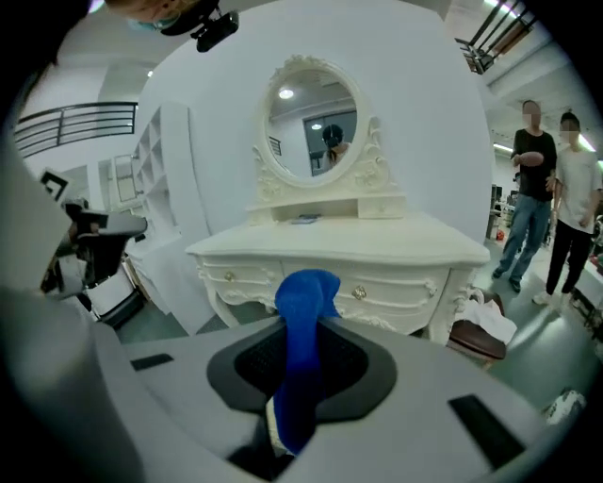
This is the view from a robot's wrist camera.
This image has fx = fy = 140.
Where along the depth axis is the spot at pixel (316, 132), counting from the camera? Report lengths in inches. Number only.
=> 21.7
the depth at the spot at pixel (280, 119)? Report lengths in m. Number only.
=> 0.567
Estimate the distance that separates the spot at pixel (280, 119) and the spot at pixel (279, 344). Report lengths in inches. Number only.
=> 33.5
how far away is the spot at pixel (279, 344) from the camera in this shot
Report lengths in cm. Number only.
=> 8.2
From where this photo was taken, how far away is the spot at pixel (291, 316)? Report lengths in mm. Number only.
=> 96
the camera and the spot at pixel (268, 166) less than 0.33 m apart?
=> No.
